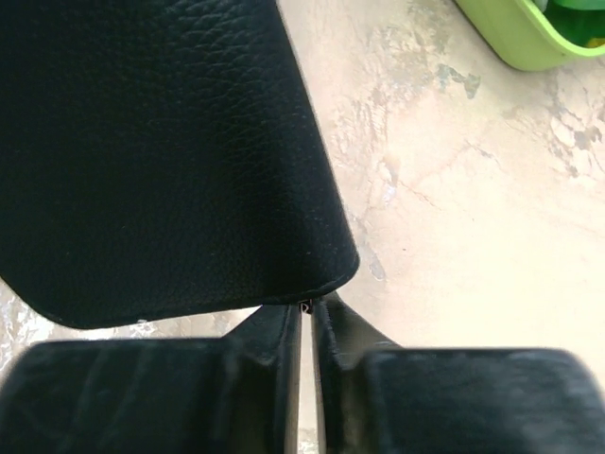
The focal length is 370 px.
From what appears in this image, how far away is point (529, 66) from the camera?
423mm

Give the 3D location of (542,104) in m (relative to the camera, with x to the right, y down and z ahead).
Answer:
(0.285, -0.158, 0.452)

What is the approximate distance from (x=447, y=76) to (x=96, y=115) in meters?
0.417

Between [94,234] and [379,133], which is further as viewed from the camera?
[379,133]

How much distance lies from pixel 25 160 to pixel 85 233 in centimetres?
2.5

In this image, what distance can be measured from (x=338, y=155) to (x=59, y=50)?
0.300 m

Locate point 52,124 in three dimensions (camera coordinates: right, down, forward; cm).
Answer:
(-6.6, -2.8, 9.4)

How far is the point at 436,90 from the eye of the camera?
0.414 meters

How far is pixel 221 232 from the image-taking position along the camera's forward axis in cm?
10.4

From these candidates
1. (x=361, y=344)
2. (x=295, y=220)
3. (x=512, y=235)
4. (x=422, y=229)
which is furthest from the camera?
(x=512, y=235)

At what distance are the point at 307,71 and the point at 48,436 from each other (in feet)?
1.283

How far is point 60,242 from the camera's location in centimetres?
11.3

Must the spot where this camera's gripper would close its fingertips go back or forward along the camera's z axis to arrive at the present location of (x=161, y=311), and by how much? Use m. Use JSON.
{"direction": "back", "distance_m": 0.030}

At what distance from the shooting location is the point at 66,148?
0.098 metres

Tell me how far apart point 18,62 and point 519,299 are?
455 mm

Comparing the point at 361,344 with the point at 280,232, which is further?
the point at 280,232

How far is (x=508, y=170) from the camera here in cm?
42.6

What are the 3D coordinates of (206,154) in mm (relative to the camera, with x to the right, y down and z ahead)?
(-27, -20, 95)

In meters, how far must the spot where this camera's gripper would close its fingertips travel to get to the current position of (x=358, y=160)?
0.252

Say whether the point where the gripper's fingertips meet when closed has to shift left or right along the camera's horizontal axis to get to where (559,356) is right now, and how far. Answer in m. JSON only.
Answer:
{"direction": "right", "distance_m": 0.024}

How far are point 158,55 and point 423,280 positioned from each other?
34.3 centimetres

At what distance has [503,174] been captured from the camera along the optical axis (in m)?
0.424

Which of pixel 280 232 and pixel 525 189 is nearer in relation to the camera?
pixel 280 232

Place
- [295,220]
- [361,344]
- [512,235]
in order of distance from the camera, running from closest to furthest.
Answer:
[361,344] → [295,220] → [512,235]

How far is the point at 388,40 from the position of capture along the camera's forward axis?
0.406m

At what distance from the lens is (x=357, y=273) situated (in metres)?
0.364

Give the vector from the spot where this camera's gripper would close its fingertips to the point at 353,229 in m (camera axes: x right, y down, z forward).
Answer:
(0.044, -0.021, 0.219)
